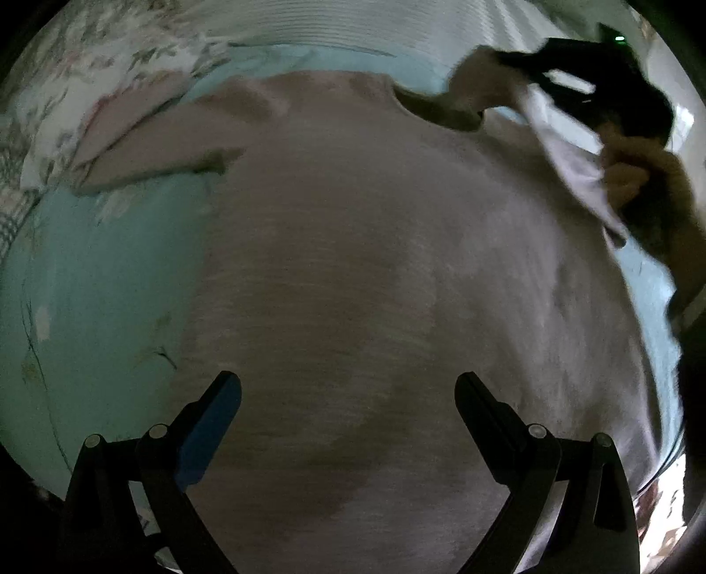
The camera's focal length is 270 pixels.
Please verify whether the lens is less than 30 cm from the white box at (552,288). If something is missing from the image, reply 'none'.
none
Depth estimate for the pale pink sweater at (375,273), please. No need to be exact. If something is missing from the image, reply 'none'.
17 cm
